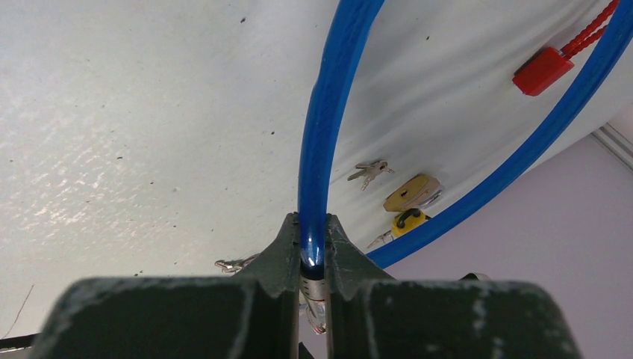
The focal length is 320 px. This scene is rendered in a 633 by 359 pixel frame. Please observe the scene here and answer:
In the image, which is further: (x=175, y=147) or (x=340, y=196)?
(x=340, y=196)

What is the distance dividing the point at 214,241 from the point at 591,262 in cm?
79.5

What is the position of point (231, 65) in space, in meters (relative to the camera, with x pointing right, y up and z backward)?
(-0.032, 0.042, -0.117)

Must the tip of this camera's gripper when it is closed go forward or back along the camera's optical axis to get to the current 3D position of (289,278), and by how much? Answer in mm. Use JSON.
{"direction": "back", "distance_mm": 71}

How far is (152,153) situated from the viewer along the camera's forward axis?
0.443ft

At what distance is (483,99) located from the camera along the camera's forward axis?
0.834ft

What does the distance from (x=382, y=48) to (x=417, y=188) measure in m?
0.215

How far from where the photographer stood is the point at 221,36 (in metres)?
0.106

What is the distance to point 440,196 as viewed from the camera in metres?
0.480

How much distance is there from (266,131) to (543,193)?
0.795 meters

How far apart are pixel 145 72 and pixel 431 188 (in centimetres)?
31.6

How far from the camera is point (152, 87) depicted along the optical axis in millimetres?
109

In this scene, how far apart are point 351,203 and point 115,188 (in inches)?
8.35

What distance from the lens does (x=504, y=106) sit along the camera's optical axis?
0.290 metres

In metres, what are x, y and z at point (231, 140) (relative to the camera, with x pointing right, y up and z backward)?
(-0.042, 0.018, -0.152)

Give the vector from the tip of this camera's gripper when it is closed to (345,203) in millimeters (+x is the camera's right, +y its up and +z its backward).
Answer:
(26, -3, -155)

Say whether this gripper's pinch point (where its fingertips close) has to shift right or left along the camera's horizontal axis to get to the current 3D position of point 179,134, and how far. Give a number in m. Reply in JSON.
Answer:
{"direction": "left", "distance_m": 0.056}

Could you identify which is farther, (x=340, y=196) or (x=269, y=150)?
(x=340, y=196)

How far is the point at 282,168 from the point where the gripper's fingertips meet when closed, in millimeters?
58

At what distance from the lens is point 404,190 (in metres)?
0.344

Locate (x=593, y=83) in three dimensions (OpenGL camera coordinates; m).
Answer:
(0.129, 0.046, -0.150)

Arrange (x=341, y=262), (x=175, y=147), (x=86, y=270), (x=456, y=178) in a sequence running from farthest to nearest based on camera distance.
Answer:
(x=456, y=178)
(x=86, y=270)
(x=175, y=147)
(x=341, y=262)

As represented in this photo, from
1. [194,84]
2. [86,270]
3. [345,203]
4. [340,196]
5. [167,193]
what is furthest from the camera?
[345,203]

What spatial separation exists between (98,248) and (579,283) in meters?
0.853

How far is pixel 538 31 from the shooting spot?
0.671ft

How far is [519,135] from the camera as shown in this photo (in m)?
0.411
